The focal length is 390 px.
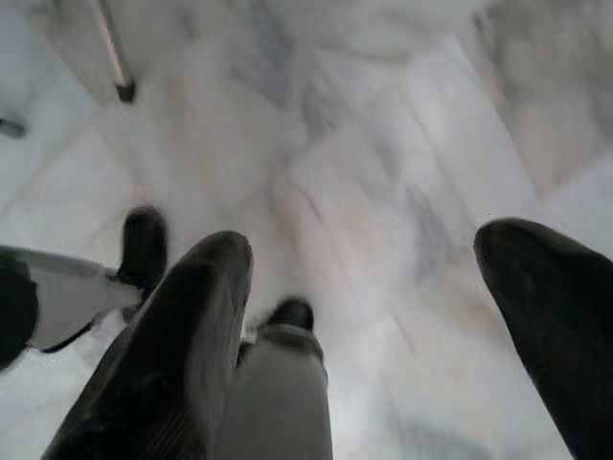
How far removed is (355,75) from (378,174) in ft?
0.553

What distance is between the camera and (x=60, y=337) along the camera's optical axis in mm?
376

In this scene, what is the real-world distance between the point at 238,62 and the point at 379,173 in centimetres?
29.7

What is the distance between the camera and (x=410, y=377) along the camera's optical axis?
2.081 ft

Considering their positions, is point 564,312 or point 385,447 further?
point 385,447

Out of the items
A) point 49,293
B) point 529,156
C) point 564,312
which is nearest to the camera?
point 564,312

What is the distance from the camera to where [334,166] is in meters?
0.640

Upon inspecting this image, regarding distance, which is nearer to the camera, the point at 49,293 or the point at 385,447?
the point at 49,293

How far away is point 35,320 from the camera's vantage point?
340 mm

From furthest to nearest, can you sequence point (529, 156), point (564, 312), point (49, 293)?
point (529, 156) > point (49, 293) > point (564, 312)

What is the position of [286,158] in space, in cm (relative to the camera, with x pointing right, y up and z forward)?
(-3.4, 10.7, 64.1)

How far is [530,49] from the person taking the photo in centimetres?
63.5

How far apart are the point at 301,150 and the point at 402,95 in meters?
0.190

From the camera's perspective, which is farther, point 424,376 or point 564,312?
point 424,376

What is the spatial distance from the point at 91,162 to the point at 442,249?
1.961ft

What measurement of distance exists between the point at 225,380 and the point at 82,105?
711mm

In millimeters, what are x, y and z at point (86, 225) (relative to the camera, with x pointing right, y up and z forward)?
(-369, -4, 646)

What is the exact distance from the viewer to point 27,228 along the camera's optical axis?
649 mm

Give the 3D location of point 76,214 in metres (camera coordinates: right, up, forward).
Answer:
(-0.387, 0.016, 0.647)

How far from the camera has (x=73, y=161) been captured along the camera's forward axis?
25.45 inches

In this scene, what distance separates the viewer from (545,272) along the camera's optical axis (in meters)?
0.073

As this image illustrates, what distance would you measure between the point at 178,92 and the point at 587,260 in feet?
2.197

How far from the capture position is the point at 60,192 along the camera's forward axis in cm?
64.7
